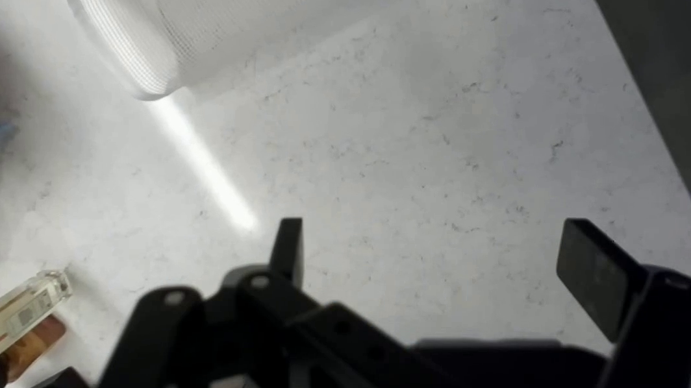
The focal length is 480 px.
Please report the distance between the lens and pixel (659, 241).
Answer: Around 34.5 centimeters.
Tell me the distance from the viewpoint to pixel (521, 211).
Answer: Around 35.1 centimeters.
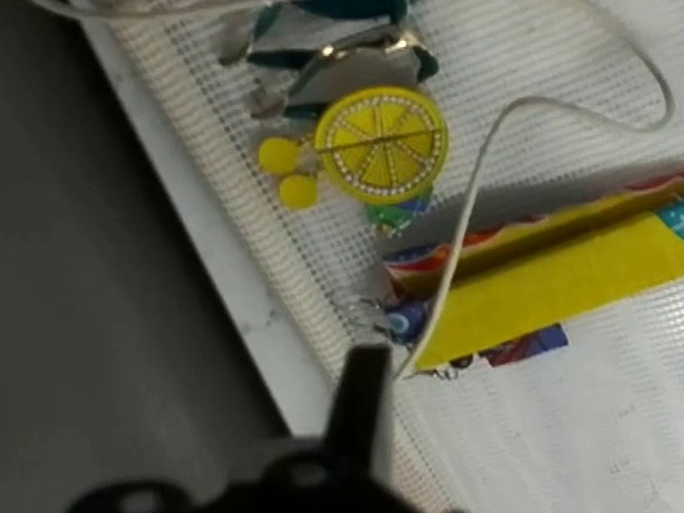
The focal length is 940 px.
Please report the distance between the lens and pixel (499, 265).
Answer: Around 26.2 centimeters.
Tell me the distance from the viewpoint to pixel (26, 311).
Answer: Around 29.0 centimeters.
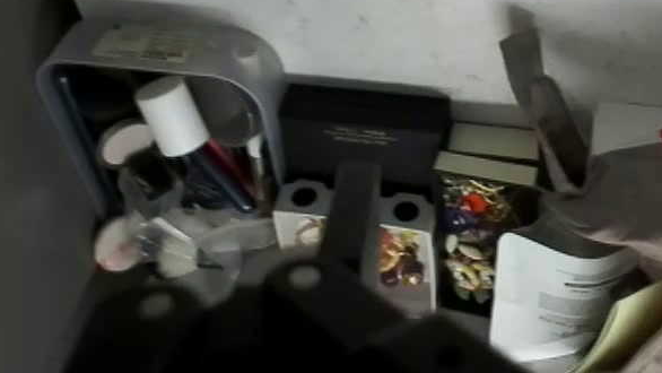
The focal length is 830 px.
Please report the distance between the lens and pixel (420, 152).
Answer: Around 52.6 centimeters.
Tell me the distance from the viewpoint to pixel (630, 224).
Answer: Around 40.4 centimeters.
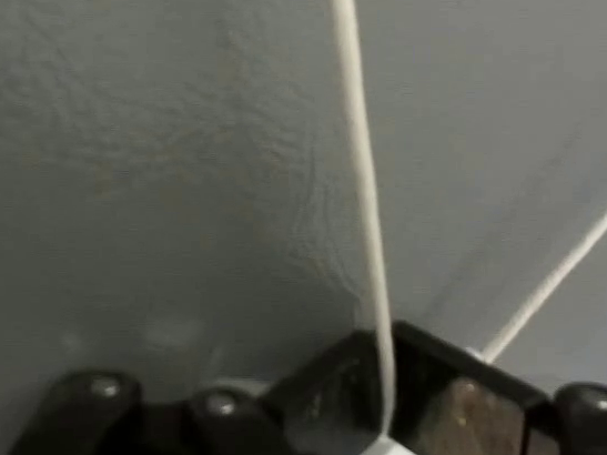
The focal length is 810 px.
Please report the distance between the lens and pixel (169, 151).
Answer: Around 11.3 centimeters.
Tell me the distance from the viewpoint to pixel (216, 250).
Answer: Around 12.4 centimeters.
